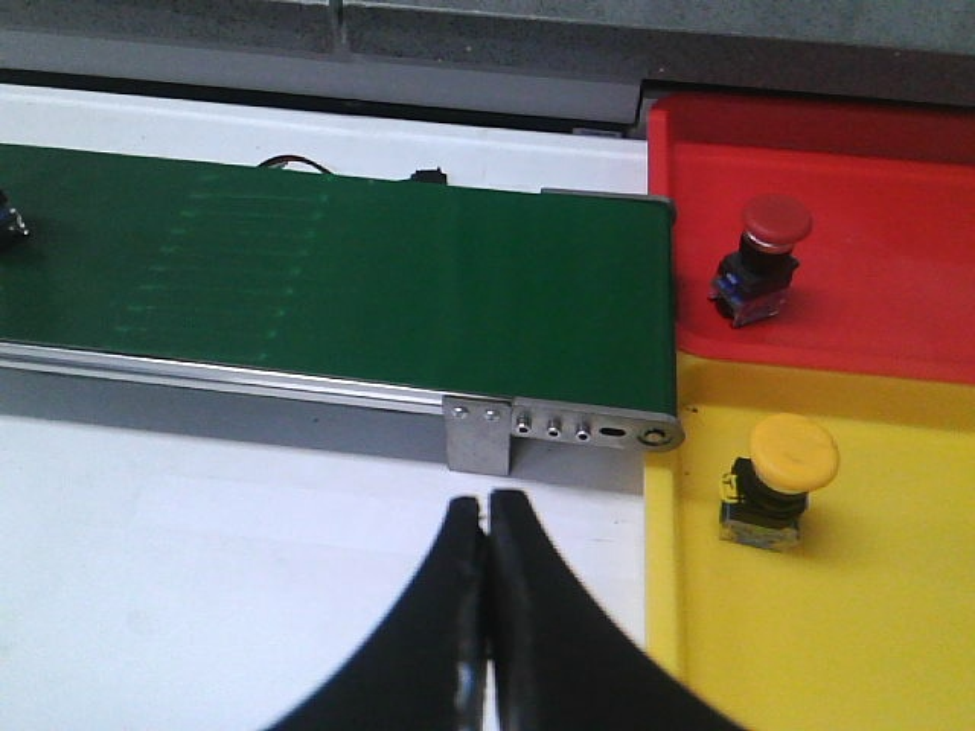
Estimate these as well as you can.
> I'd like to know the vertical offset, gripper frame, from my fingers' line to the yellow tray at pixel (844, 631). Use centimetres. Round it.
The up/down offset of the yellow tray at pixel (844, 631) from the tool axis, in the end effector's frame, is 18 centimeters down.
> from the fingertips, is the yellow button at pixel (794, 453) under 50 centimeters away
yes
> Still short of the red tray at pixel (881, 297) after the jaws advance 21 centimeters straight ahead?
yes
